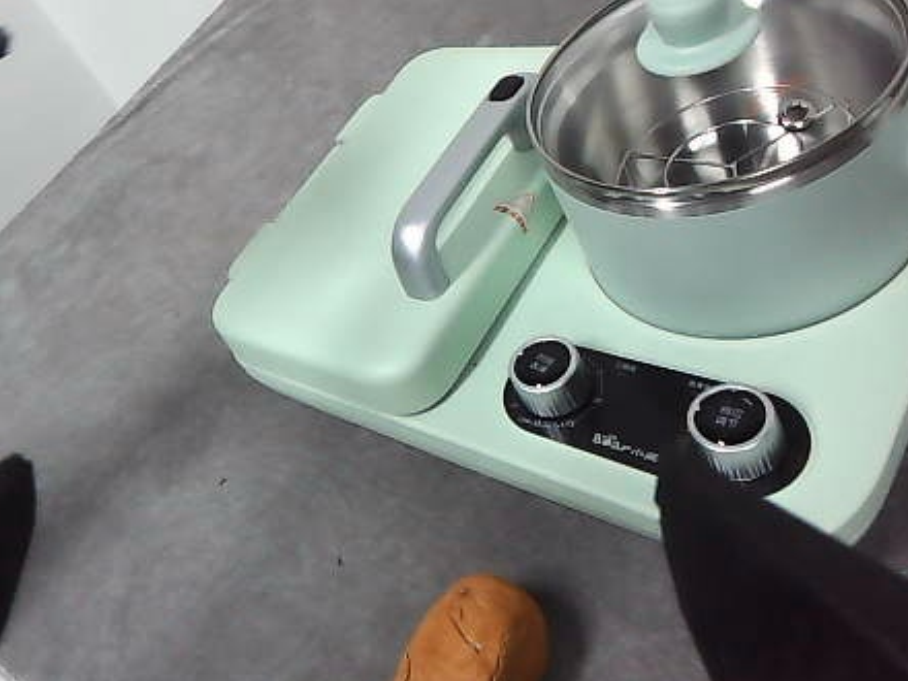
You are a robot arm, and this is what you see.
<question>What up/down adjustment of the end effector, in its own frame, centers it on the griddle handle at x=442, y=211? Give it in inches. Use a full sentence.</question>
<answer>The up/down move of the end effector in its own frame that lines it up with the griddle handle at x=442, y=211 is 2.8 in down.</answer>
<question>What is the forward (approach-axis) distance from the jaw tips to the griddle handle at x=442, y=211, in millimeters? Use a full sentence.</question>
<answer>The fingertips would come level with the griddle handle at x=442, y=211 after a forward move of 330 mm.</answer>
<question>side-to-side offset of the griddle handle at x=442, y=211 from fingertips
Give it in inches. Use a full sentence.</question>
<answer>The left-right offset of the griddle handle at x=442, y=211 with respect to the end effector is 1.9 in right.</answer>
